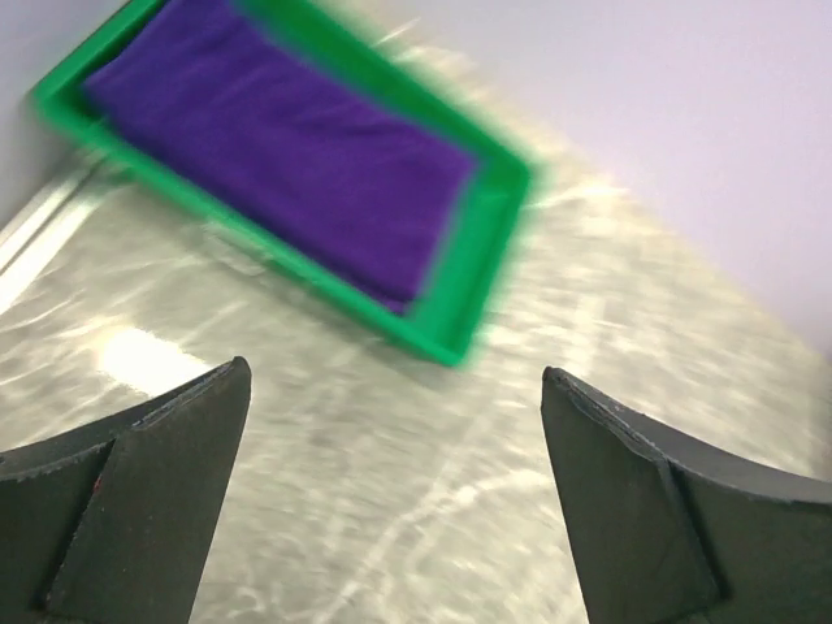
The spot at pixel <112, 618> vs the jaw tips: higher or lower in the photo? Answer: The spot at pixel <112, 618> is lower in the photo.
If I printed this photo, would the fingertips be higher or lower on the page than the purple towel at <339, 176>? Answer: The fingertips are lower in the photo.
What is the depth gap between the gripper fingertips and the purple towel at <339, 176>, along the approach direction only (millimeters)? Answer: Approx. 299 millimeters.
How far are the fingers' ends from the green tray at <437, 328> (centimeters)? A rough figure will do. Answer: Estimated at 34 centimeters.
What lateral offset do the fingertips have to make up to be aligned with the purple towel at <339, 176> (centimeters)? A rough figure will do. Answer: 6 centimeters left or so.
